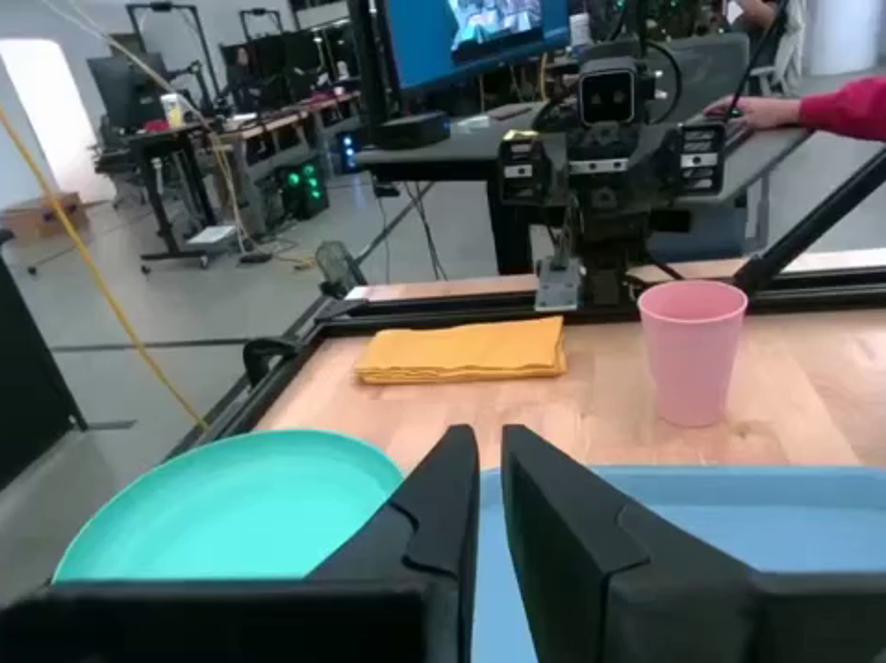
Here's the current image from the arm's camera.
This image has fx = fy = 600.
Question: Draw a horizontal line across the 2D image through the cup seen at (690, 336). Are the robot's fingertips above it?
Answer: No.

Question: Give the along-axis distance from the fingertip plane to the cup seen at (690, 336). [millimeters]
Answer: About 339 mm.

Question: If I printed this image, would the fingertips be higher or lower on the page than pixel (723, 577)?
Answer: Higher.

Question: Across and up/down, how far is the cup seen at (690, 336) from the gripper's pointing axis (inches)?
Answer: Right: 7.6 in and down: 3.9 in.

